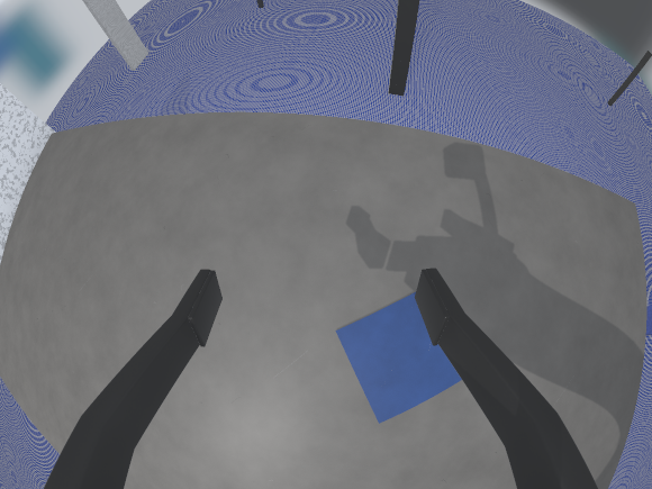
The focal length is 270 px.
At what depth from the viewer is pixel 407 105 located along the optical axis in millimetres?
1502

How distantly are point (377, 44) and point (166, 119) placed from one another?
6.602 feet

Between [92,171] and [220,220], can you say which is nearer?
[220,220]

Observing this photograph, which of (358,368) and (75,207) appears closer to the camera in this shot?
(358,368)

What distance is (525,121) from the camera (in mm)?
1426

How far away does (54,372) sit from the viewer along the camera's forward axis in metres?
0.266

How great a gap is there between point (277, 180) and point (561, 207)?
396 millimetres

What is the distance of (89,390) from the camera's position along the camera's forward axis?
0.848 ft

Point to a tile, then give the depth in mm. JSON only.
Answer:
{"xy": [396, 359], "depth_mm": 252}

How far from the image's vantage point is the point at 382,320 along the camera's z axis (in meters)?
0.264

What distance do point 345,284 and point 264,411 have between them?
164mm

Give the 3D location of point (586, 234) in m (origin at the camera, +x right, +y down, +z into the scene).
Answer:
(0.378, -0.013, 0.270)

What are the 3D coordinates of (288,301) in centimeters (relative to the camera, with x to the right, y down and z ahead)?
(-3.9, 6.0, 28.2)

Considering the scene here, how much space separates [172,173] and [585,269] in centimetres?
60.2

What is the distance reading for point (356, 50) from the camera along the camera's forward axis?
170.3cm

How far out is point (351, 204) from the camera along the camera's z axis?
308 mm

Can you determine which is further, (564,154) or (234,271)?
(564,154)

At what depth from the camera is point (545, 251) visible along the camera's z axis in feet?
0.890
